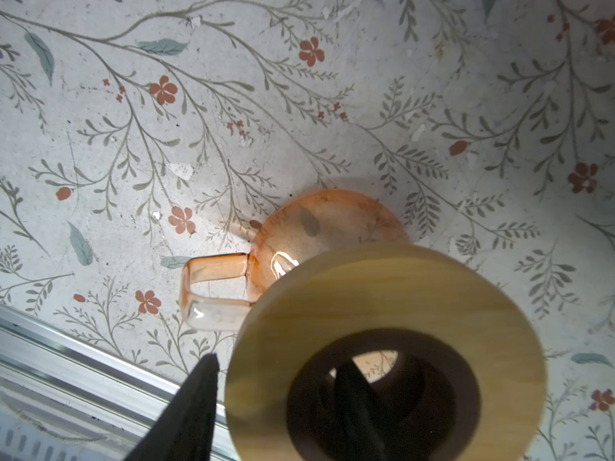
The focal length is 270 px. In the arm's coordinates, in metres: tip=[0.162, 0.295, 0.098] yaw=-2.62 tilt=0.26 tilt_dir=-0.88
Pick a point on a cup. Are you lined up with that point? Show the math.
Cup: at (306, 231)
Where the gripper would land: (274, 369)
Error right in the picture ≈ 0.017 m
Error up in the picture ≈ 0.025 m
Picture right, in the arm's axes = (cos(yaw), sin(yaw)) = (cos(-2.62), sin(-2.62)) = (-0.867, -0.498)
Picture up, in the arm's axes = (-sin(yaw), cos(yaw)) = (0.498, -0.867)
Move = error right × picture right + error up × picture up = 0.017 × (-0.867, -0.498) + 0.025 × (0.498, -0.867) = (-0.002, -0.030) m
New position = tip + move = (0.162, 0.295) + (-0.002, -0.030) = (0.160, 0.265) m
Length of the move = √((-0.002)² + (-0.030)²) = 0.030 m
Lined up (within 0.02 m)? 0.030 ≥ 0.02, so no
